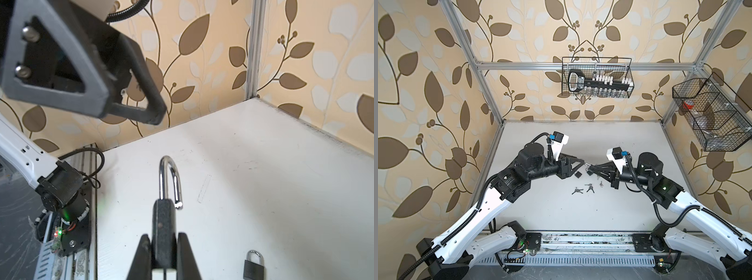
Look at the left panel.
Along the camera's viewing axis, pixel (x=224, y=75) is 81.1 cm out.
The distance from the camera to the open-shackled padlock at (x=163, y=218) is 9.0 cm.
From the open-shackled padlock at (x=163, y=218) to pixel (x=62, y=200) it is 38.1 cm.
